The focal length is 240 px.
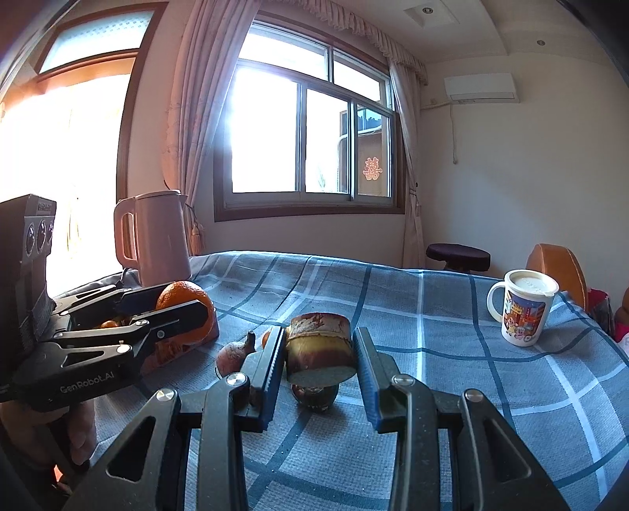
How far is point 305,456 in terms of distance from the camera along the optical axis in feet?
0.486

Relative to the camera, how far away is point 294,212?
1530 mm

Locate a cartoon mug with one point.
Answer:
[525, 308]

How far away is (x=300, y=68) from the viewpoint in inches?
53.12

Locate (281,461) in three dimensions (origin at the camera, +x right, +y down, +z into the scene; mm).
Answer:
(-28, 147, 142)

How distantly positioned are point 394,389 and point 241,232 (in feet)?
4.470

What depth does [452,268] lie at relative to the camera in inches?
71.49

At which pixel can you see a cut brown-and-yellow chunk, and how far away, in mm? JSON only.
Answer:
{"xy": [320, 350], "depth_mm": 99}

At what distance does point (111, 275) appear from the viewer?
466mm

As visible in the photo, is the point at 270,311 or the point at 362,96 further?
the point at 362,96

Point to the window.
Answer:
(371, 169)

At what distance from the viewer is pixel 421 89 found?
6.536ft

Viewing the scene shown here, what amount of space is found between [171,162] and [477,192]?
2482mm

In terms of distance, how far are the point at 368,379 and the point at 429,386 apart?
18.6 cm

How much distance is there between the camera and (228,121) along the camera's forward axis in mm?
1102

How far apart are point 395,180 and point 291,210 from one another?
4.154 feet

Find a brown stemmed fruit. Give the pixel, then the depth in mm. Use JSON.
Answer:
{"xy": [234, 355], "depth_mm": 214}

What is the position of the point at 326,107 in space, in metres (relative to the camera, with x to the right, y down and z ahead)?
(0.067, -1.283, 1.593)

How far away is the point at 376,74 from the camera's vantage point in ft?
5.944

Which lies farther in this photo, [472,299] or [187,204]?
[187,204]

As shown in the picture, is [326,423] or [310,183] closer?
[326,423]
